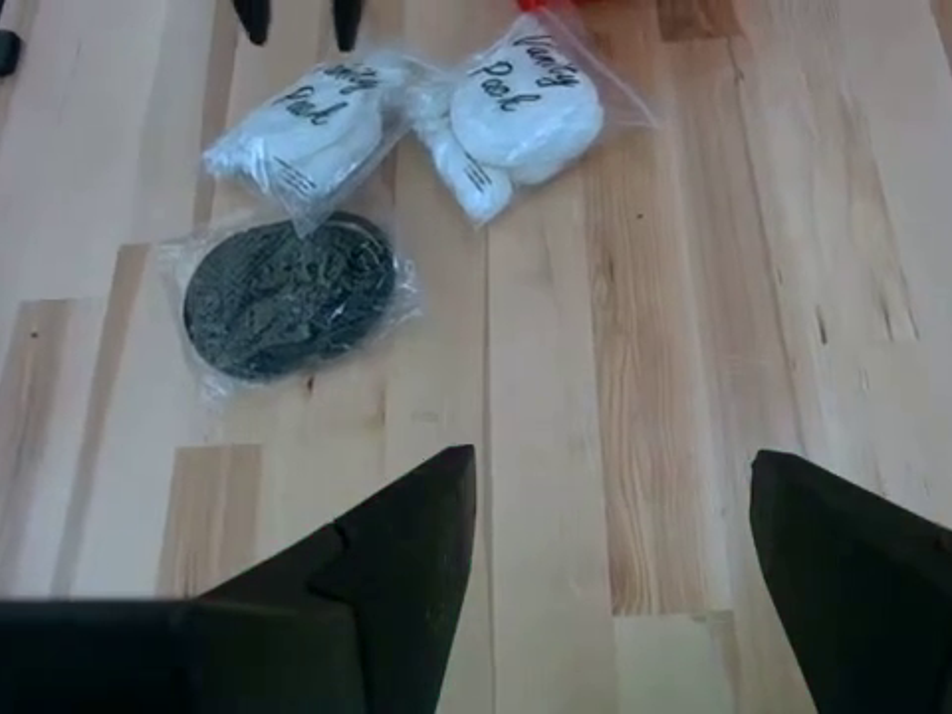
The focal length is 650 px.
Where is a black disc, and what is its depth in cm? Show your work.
Position in the image: (288, 296)
Endpoints: (185, 326), (393, 264)
Size in pixels = √((393 − 185)² + (326 − 264)²) = 217 px
Actual size ≈ 9.7 cm
Depth = focal length × actual size / size in pixels = 650 × 9.7 / 217 = 29.1 cm
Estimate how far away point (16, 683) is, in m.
0.04
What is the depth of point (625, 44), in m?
0.32
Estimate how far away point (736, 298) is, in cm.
27.1
